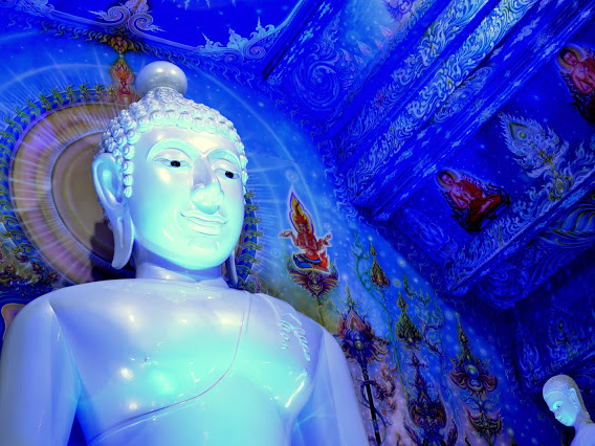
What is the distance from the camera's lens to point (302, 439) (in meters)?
3.38

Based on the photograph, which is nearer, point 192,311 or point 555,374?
point 192,311

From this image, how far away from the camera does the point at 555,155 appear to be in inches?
185

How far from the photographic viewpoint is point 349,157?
5311mm

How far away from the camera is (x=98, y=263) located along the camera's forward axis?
4077mm

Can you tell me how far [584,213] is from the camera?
4.73m

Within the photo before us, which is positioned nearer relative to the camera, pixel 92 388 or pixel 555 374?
pixel 92 388

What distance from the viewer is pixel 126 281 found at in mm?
3298

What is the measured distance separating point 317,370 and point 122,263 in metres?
1.00

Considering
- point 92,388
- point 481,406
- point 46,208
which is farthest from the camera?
point 481,406

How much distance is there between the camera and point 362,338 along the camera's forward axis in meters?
4.64

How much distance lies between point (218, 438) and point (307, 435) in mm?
494

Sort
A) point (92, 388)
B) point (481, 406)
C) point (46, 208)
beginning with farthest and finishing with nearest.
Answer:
point (481, 406)
point (46, 208)
point (92, 388)

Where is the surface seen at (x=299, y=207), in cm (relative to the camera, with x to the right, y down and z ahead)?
(1, -9, 500)

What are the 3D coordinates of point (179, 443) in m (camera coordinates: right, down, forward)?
(-0.42, 0.79, 2.95)

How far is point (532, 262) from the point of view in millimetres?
5065

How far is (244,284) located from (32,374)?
1.73 meters

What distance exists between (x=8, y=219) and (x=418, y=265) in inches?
100

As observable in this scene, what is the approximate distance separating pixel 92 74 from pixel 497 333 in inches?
116

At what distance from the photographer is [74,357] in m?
3.04

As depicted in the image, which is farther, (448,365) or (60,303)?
(448,365)

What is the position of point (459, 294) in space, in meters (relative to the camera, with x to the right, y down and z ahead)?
(1.04, 0.46, 5.26)

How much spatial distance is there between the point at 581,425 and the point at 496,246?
1.19 m
